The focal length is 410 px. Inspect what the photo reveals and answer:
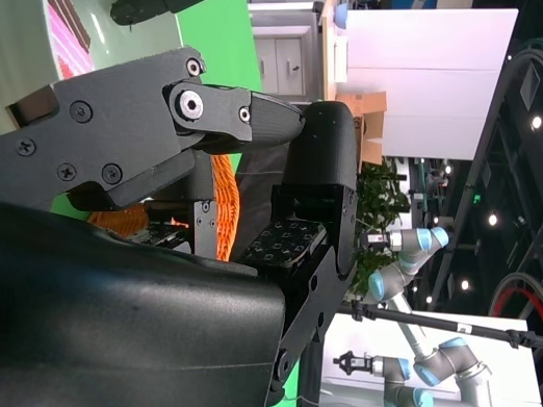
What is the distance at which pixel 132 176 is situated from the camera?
0.325ft

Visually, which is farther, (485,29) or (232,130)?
(485,29)

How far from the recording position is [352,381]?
5.269 feet

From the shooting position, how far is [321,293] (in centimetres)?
13.6

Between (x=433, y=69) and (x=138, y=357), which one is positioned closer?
(x=138, y=357)

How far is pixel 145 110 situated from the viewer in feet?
0.330

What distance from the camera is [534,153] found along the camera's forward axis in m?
4.495

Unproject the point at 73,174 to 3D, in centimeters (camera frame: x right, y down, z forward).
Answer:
(-4.3, -0.6, 8.9)

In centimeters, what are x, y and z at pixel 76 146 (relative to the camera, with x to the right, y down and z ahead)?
(-4.2, -1.2, 8.8)

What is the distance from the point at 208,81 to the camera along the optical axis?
647 mm

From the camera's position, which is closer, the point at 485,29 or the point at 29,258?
the point at 29,258

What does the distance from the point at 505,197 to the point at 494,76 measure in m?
3.655

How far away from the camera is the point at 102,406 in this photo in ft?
0.233

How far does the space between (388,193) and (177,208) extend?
203.76 inches

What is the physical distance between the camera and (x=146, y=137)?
0.332ft

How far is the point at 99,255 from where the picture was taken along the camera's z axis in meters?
0.075

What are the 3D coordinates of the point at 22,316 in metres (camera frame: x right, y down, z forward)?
(-0.039, 0.018, 0.064)

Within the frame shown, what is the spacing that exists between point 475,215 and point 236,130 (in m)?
6.287

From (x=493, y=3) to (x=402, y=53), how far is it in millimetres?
4139

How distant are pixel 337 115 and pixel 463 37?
2589 millimetres

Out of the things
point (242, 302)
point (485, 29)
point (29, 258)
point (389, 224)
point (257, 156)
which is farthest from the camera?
point (389, 224)

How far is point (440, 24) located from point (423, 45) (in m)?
0.149

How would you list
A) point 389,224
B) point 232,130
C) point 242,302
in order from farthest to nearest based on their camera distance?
1. point 389,224
2. point 232,130
3. point 242,302
